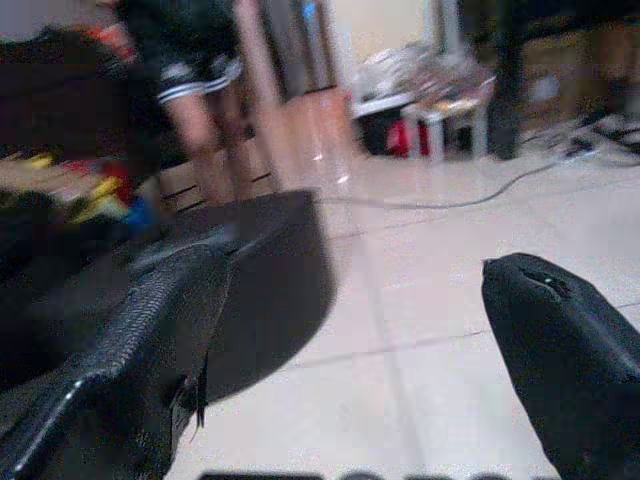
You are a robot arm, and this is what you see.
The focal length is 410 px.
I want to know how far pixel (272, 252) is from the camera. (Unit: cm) About 87.9 cm.
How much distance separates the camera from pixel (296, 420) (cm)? About 84.1 cm.
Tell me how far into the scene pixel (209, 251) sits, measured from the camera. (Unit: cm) About 9.2 cm.
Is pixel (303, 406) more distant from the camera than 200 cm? No.
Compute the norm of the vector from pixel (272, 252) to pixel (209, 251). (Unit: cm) About 79.2 cm.
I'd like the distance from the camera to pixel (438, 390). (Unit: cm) About 83.3 cm.
